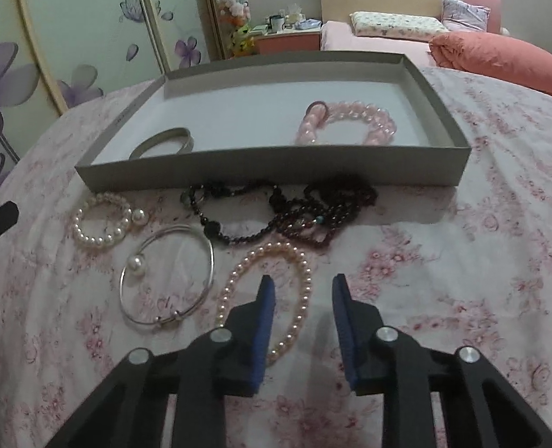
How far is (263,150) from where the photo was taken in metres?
0.166

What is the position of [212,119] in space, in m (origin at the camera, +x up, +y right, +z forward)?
(0.109, -0.069, 0.272)

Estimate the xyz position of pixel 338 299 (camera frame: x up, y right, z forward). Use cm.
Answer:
(-3.0, 2.4, 10.5)

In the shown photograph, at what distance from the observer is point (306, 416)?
10.1cm

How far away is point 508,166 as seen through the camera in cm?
16.9

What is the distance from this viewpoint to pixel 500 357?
92 mm

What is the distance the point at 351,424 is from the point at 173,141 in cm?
26.9

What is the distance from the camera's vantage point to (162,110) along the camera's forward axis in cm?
31.8

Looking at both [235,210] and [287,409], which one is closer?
[287,409]

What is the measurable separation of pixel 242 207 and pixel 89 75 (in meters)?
1.240

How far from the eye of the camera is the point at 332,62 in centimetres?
29.2

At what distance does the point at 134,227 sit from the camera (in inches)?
7.58

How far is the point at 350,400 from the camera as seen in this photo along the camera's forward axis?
10.2 centimetres

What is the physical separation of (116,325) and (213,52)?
7.720 feet

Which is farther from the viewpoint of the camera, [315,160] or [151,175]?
[151,175]

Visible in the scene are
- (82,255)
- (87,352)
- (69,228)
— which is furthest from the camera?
(69,228)

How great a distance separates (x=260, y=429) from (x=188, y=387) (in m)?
0.069

